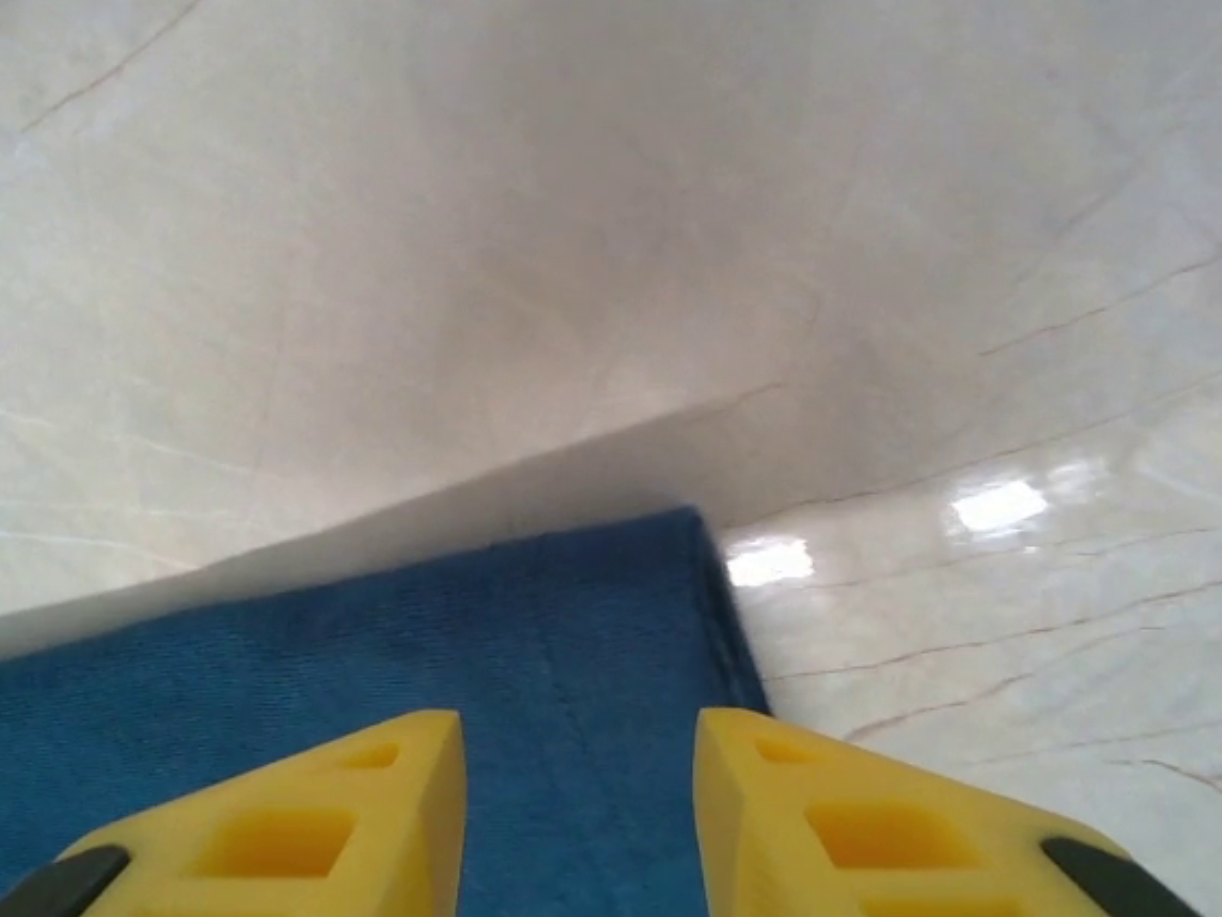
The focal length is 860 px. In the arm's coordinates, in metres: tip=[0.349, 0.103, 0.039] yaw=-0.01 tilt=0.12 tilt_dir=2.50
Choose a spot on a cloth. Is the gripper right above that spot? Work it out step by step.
Cloth: at (421, 647)
Going straight down, the gripper lands at: (592, 623)
Gap right in the picture ≈ -0.024 m
Gap up in the picture ≈ -0.005 m
Picture right, in the arm's axes = (cos(yaw), sin(yaw)) = (cos(-0.01), sin(-0.01)) = (1.000, -0.010)
Picture up, in the arm's axes = (-sin(yaw), cos(yaw)) = (0.010, 1.000)
Move = gap right * picture right + gap up * picture up = -0.024 * (1.000, -0.010) + (-0.005) * (0.010, 1.000) = (-0.024, -0.005) m
Goal = tip + move = (0.349, 0.103) + (-0.024, -0.005) = (0.325, 0.098) m
Distance to move = sqrt((-0.024)^2 + (-0.005)^2) = 0.025 m
Lined up (within 0.02 m)? 0.025 >= 0.02, so no
